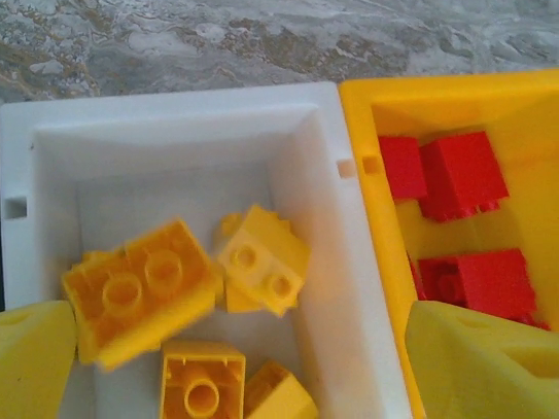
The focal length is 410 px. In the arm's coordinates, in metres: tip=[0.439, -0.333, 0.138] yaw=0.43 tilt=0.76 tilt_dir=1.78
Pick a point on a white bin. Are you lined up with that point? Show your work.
White bin: pixel (333, 234)
Where the gripper would land, going straight down: (211, 314)
Offset right in the image ≈ 0.045 m
Offset up in the image ≈ 0.029 m
Image right, in the arm's axes = (cos(yaw), sin(yaw)) = (cos(0.43), sin(0.43)) = (0.909, 0.417)
Image up, in the arm's axes = (-sin(yaw), cos(yaw)) = (-0.417, 0.909)
Move = offset right * image right + offset up * image up = 0.045 * (0.909, 0.417) + 0.029 * (-0.417, 0.909) = (0.029, 0.045) m
Target = tip + move = (0.439, -0.333) + (0.029, 0.045) = (0.468, -0.288) m
Distance to move = sqrt(0.029^2 + 0.045^2) = 0.054 m
Lined up (within 0.02 m)? 0.054 >= 0.02, so no
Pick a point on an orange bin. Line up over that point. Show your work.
Orange bin: pixel (369, 146)
Where the gripper would land, going straight down: (211, 314)
Offset right in the image ≈ 0.056 m
Offset up in the image ≈ 0.059 m
Image right, in the arm's axes = (cos(yaw), sin(yaw)) = (cos(0.43), sin(0.43)) = (0.909, 0.417)
Image up, in the arm's axes = (-sin(yaw), cos(yaw)) = (-0.417, 0.909)
Move = offset right * image right + offset up * image up = 0.056 * (0.909, 0.417) + 0.059 * (-0.417, 0.909) = (0.026, 0.077) m
Target = tip + move = (0.439, -0.333) + (0.026, 0.077) = (0.465, -0.256) m
Distance to move = sqrt(0.026^2 + 0.077^2) = 0.081 m
Lined up before the move (within 0.02 m)? 0.081 >= 0.02, so no
